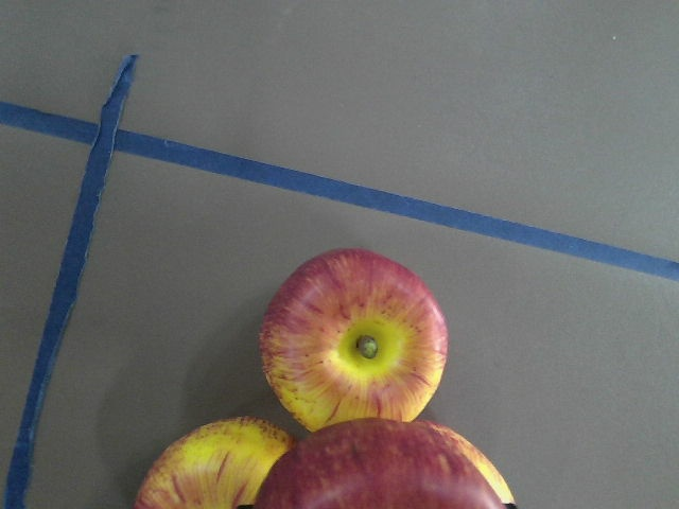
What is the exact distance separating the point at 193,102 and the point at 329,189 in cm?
7.1

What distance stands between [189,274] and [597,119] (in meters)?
0.211

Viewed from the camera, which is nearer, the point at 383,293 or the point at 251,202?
the point at 383,293

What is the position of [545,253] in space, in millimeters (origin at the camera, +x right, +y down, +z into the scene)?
(99, -1, 235)

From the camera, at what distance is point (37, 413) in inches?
7.87

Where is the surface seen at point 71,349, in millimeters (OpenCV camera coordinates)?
(-112, 39, 205)

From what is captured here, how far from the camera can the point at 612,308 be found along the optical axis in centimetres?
23.9

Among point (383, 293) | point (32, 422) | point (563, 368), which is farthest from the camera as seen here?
point (563, 368)

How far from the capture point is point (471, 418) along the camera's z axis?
0.736 feet

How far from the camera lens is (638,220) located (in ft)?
0.806

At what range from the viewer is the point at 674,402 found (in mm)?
241

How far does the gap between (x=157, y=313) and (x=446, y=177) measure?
0.144 m

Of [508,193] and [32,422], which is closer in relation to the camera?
[32,422]

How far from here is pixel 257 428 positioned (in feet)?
0.578

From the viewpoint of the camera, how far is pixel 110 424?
20.3 centimetres

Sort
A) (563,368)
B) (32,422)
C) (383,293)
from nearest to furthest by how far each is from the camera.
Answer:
(383,293), (32,422), (563,368)

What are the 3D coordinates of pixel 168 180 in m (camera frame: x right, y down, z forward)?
(-0.075, -0.033, 0.215)

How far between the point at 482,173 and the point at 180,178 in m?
0.139

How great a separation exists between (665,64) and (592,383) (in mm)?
169

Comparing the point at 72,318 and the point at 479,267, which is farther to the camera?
the point at 479,267

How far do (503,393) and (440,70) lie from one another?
155 mm

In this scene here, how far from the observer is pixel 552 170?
24.0cm

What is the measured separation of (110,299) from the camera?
0.210 meters
